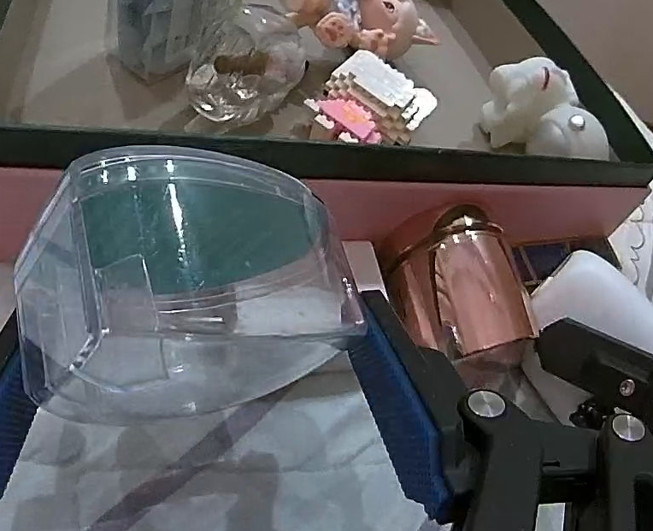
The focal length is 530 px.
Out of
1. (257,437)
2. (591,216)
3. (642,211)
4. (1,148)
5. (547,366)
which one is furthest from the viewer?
(642,211)

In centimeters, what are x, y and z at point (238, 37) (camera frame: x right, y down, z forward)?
(-3.3, -9.0, 19.3)

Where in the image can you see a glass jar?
[246,71]

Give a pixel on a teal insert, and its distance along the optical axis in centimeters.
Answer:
[186, 285], 6.8 centimeters

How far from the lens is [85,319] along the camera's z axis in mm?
65

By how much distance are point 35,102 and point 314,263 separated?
15.8 cm

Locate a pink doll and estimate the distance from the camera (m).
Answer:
(357, 11), 0.227 m

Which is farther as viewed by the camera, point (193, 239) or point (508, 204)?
point (508, 204)

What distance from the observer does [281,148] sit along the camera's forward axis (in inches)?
5.27

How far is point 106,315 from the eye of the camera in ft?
0.210

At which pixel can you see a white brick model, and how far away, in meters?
(374, 105), 0.204 meters

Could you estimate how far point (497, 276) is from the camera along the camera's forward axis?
165mm

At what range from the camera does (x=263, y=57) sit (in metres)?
0.200

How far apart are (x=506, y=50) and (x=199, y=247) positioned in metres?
0.287

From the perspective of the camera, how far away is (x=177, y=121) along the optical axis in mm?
197

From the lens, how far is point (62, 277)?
6.9 centimetres

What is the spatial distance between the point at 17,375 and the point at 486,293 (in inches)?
5.15

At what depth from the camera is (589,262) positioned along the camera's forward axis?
0.565ft

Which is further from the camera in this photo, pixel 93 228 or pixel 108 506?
pixel 108 506

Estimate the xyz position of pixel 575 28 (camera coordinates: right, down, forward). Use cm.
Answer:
(89.6, -72.9, 152.8)

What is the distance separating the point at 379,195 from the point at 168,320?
10.2 cm
